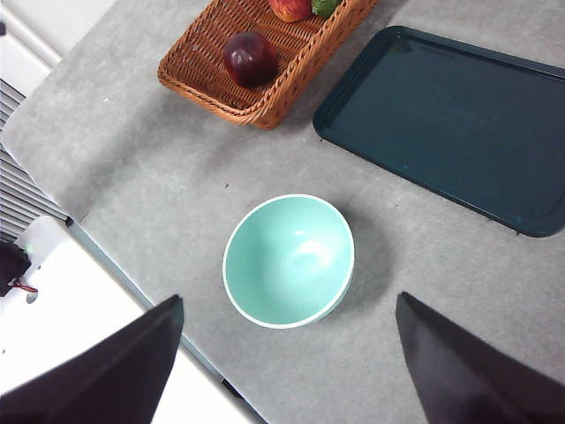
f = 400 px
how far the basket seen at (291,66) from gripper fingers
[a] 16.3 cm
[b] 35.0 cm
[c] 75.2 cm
b

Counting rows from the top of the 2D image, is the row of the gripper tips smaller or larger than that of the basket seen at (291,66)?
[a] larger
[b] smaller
a

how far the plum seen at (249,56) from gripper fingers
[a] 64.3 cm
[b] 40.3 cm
b

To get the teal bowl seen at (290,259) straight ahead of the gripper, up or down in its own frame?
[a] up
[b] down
b

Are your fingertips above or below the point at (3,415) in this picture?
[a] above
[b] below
a

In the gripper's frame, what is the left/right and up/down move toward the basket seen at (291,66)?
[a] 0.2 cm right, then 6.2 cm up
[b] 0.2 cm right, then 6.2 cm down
a

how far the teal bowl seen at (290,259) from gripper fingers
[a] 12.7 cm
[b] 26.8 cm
b

